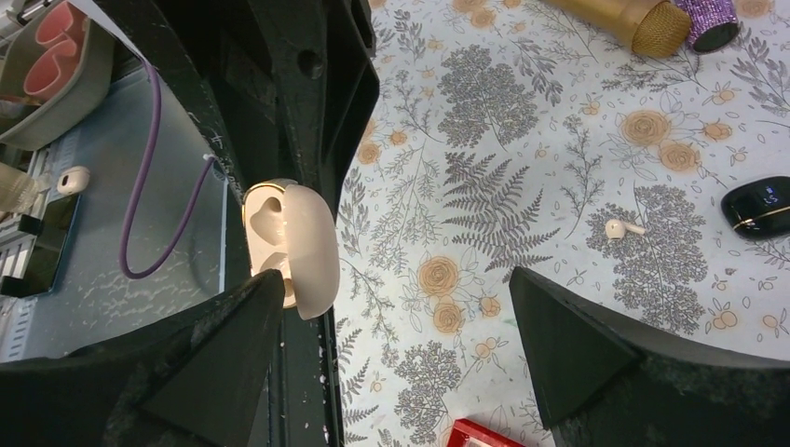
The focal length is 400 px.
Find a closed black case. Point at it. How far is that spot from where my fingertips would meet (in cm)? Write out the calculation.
Where the fingertips would meet: pixel (396, 277), depth ~ 14.9 cm
Closed black case: pixel (759, 207), depth ~ 29.8 cm
Ahead = object depth - fingertip depth = 29.8 - 14.9 = 14.9 cm
Right of the fingertips ~ 27.1 cm
Down from the fingertips ~ -3.4 cm
Distance = sqrt(ahead**2 + right**2 + down**2) = sqrt(14.9**2 + 27.1**2 + (-3.4)**2) = 31.1 cm
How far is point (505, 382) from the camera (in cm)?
33.3
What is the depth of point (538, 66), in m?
0.439
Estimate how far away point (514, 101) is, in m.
0.433
